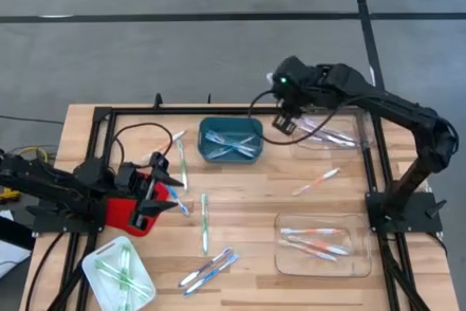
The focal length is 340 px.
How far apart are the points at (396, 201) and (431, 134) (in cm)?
29.9
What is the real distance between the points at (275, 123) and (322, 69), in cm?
17.6
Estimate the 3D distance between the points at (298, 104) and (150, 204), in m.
0.41
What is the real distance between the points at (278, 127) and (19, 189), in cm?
64.4
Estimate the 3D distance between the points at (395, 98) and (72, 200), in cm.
80.3
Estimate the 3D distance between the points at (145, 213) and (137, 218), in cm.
2.3
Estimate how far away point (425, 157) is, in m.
0.68
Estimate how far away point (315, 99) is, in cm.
73.0
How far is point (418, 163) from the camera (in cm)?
71.3
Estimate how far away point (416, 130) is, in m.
0.65
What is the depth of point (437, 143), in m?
0.68
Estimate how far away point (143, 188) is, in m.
0.77
